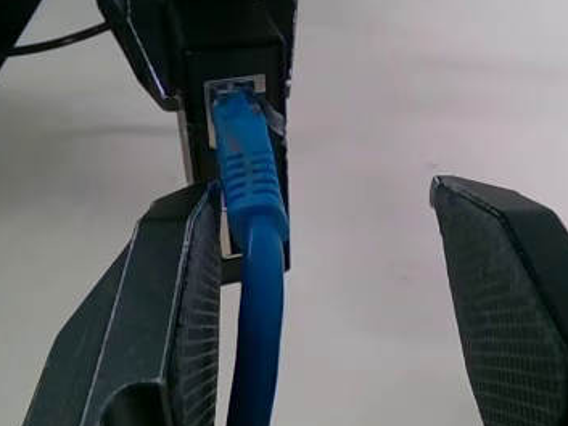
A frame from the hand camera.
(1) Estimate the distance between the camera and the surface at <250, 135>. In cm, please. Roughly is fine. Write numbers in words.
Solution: Ten centimetres
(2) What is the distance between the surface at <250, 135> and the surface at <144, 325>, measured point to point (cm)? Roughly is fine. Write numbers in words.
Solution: Five centimetres
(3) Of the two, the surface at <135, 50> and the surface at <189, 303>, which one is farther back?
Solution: The surface at <135, 50>
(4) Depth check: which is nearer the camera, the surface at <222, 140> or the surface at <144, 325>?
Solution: The surface at <144, 325>
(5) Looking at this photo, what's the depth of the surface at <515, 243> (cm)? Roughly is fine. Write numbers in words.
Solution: Seven centimetres
